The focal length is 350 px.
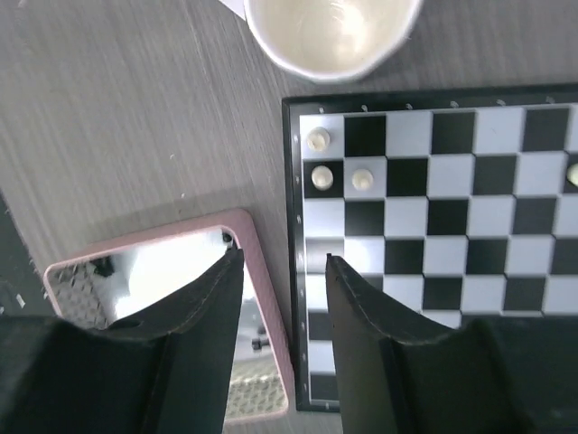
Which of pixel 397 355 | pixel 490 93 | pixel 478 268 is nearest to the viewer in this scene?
pixel 397 355

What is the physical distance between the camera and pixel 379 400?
0.211 feet

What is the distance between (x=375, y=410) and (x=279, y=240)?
24.2cm

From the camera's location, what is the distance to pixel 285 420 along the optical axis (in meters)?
0.356

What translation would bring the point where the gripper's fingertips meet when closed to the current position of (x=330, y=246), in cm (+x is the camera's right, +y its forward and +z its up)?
(3.6, 13.9, -0.6)

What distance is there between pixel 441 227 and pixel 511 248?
5.6 centimetres

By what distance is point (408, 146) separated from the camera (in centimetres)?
26.2

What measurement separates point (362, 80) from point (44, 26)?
10.30 inches

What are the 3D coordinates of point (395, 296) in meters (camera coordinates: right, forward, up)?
(0.087, 0.292, -0.066)

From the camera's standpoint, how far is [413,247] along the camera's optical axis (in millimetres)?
280

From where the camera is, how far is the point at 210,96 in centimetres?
28.5

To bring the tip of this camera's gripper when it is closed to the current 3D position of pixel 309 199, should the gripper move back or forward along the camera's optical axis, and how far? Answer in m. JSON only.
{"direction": "forward", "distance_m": 0.131}

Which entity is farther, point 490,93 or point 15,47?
point 15,47

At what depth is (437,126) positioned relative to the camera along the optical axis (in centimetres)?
25.6

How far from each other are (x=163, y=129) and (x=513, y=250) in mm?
298

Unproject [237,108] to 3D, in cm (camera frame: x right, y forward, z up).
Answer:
(-4.3, 28.5, 8.7)

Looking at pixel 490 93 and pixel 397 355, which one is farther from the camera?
pixel 490 93

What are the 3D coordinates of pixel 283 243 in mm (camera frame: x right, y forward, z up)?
(-6, 309, -23)

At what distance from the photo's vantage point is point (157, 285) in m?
0.330

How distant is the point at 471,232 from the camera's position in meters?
0.272

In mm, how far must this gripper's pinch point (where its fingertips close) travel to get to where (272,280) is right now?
174

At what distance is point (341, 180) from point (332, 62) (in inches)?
3.42

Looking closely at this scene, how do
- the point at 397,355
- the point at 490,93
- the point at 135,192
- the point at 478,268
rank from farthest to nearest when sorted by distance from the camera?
1. the point at 135,192
2. the point at 478,268
3. the point at 490,93
4. the point at 397,355

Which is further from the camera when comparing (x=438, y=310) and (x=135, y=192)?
(x=135, y=192)

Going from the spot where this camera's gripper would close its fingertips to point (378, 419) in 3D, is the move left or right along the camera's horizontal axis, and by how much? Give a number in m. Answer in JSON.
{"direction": "right", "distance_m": 0.021}

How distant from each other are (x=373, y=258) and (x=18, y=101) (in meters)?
0.333

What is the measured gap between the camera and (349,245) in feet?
0.938
